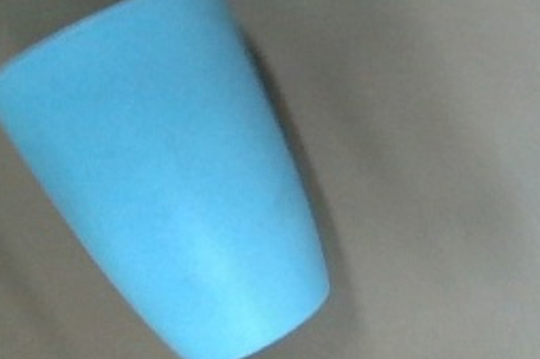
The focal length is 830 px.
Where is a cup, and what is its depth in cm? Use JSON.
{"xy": [139, 111], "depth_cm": 21.6}
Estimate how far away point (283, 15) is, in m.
0.28
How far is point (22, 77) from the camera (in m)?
0.21
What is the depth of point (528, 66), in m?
0.28
